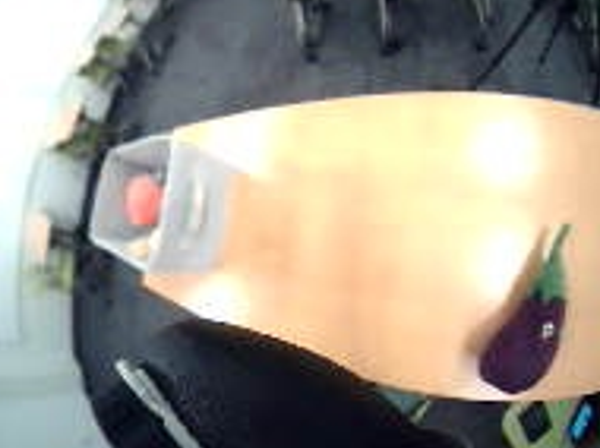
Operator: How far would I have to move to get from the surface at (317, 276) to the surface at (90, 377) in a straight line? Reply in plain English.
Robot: A string stretched from the surface at (317, 276) to the surface at (90, 377) would measure 3.06m.
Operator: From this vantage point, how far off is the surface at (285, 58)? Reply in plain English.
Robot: From where the picture was taken, the surface at (285, 58) is about 1.33m away.
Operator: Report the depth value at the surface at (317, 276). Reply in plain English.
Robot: Relative to the camera, the surface at (317, 276) sits at a depth of 0.40m.
